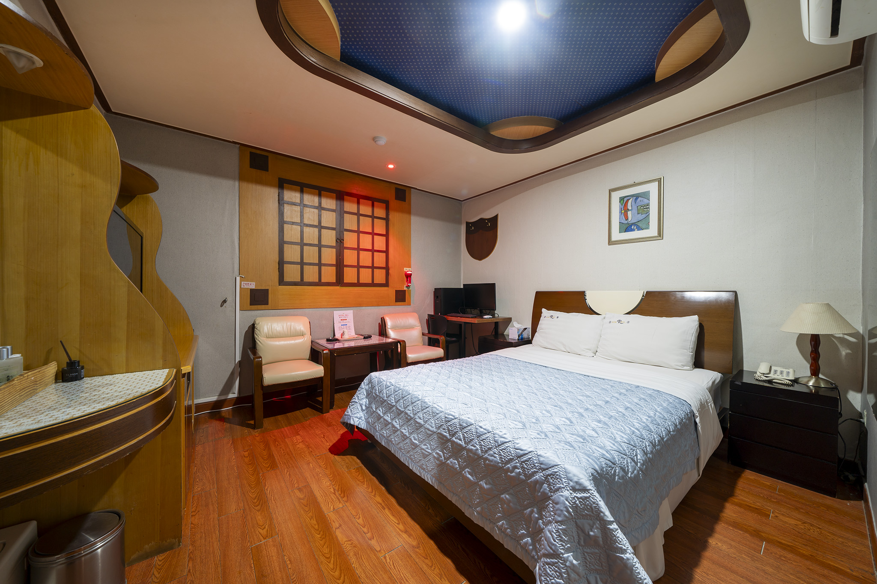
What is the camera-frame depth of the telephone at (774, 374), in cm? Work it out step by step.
Opposite edges: (756, 370), (793, 377)
Physical span across the line of sight ~ 24.0 cm
Span in the image = sqrt((793 - 756)**2 + (377 - 370)**2) = 38 px
Focal length ~ 290 px
Depth = focal length * physical span / span in the image = 290 * 24.0 / 38 = 183.2 cm
